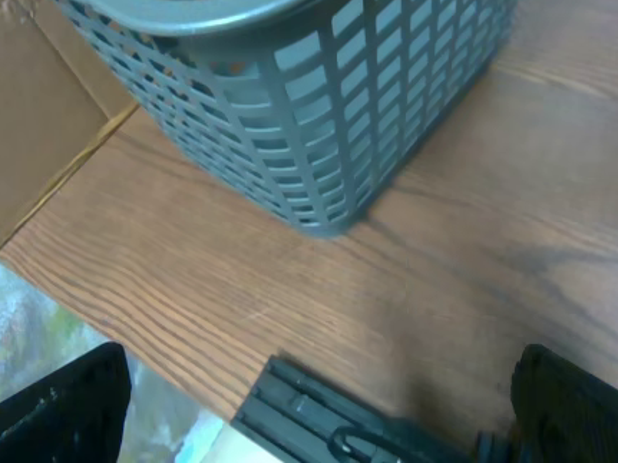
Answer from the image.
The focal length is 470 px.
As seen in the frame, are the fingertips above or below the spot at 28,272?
In the frame, the fingertips are below the spot at 28,272.
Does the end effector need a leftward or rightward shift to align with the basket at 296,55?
Confirmed: left.
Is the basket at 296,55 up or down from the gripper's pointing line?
Move the gripper up.
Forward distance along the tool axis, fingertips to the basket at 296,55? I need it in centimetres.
About 17.1 centimetres.
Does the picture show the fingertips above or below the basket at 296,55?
In the picture, the fingertips are below the basket at 296,55.
